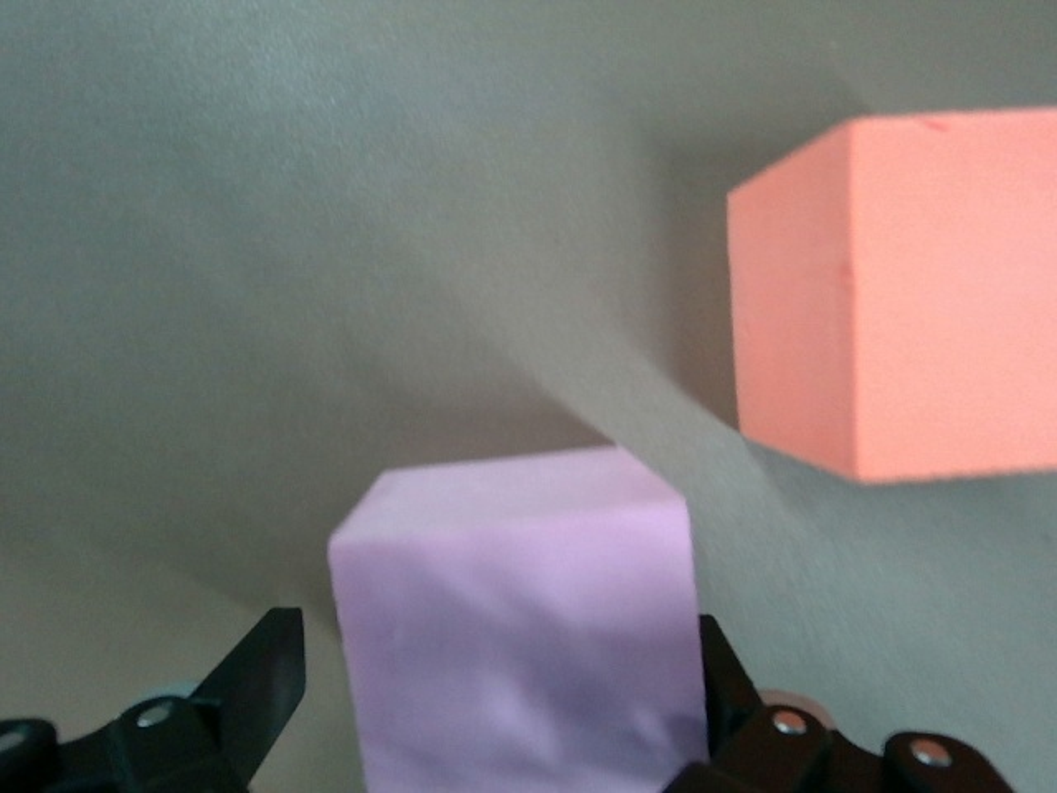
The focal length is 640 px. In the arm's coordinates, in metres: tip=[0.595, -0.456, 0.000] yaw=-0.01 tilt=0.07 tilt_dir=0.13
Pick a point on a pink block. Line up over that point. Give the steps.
Pink block: at (519, 628)
Where the gripper would land: (493, 645)
Gap right in the image ≈ 0.005 m
Gap up in the image ≈ 0.028 m
Image right, in the arm's axes = (cos(yaw), sin(yaw)) = (cos(-0.01), sin(-0.01)) = (1.000, -0.010)
Image up, in the arm's axes = (-sin(yaw), cos(yaw)) = (0.010, 1.000)
Move = gap right × image right + gap up × image up = 0.005 × (1.000, -0.010) + 0.028 × (0.010, 1.000) = (0.005, 0.028) m
New position = tip + move = (0.595, -0.456) + (0.005, 0.028) = (0.600, -0.428) m
Distance to move = √(0.005² + 0.028²) = 0.028 m
Lined up before the move (within 0.02 m)? 0.028 ≥ 0.02, so no
